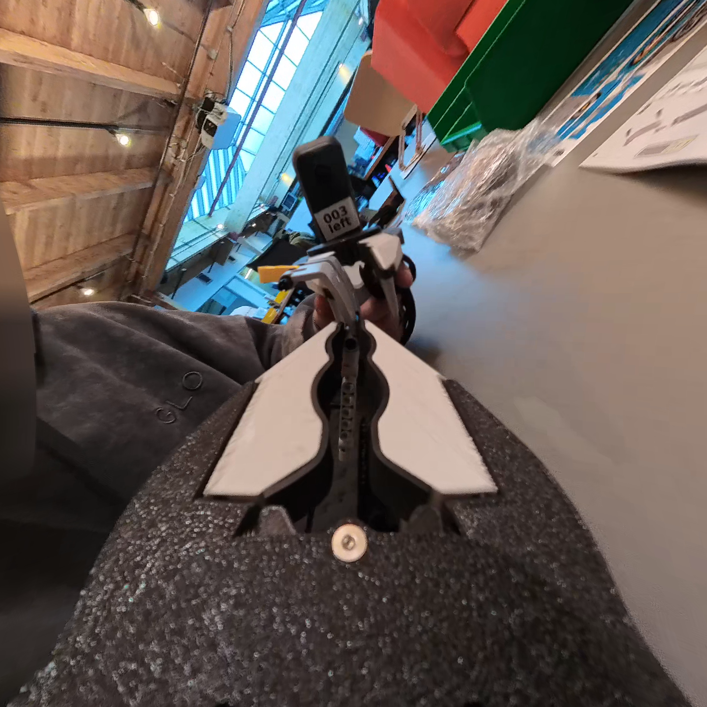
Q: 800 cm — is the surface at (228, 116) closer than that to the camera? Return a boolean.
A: true
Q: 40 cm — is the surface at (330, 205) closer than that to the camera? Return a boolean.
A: true
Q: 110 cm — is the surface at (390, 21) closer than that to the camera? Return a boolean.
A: true
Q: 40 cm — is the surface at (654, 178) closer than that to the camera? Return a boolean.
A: true
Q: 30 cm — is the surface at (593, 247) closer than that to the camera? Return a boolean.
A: true
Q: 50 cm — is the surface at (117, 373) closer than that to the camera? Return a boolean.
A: true
